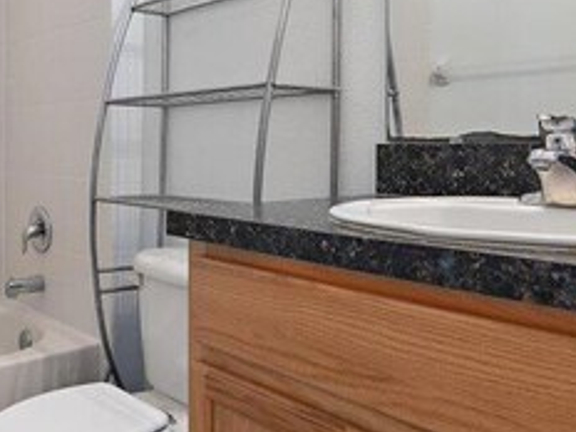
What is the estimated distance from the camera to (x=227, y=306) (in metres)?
0.91

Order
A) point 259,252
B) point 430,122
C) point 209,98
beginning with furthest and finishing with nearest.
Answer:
point 209,98 → point 430,122 → point 259,252

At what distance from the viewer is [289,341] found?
828 millimetres

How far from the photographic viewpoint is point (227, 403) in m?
0.93

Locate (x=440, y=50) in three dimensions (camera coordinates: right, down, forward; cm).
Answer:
(27, -32, 130)

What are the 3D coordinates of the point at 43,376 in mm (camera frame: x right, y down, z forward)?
(-687, 442, 1784)

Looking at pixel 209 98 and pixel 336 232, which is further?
pixel 209 98

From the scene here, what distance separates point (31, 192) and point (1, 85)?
47 centimetres

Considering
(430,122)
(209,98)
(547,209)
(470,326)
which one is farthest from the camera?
(209,98)

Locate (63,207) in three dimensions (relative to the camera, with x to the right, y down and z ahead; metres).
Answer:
(-0.73, -0.03, 2.03)

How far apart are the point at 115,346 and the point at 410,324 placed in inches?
54.8

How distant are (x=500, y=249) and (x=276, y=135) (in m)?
0.96

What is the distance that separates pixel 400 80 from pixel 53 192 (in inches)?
48.9

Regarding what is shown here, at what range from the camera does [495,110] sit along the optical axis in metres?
1.24

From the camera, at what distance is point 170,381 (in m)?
1.56

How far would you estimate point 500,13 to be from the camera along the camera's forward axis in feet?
4.05

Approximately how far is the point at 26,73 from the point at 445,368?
1947 millimetres

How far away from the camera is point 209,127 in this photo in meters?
1.75

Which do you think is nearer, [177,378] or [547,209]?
[547,209]

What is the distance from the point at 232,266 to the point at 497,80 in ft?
2.07

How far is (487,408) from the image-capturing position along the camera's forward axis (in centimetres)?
67

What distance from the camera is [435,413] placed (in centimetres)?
70
